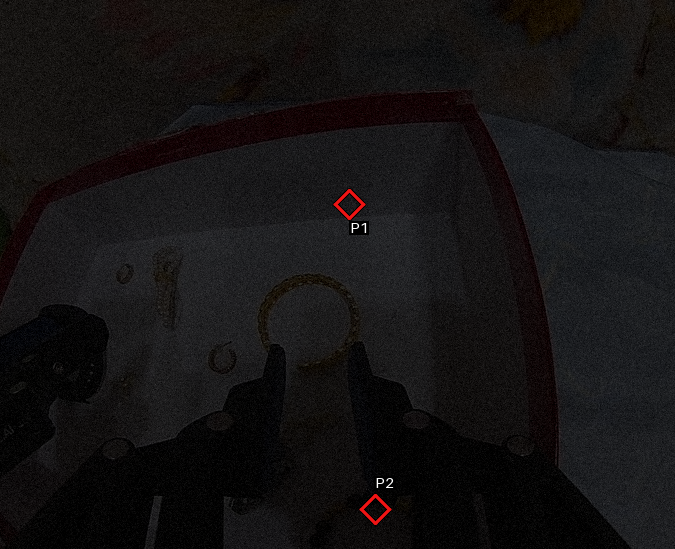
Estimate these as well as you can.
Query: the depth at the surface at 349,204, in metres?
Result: 0.213
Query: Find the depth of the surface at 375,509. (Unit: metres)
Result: 0.138
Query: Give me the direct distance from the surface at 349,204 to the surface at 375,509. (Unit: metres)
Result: 0.173
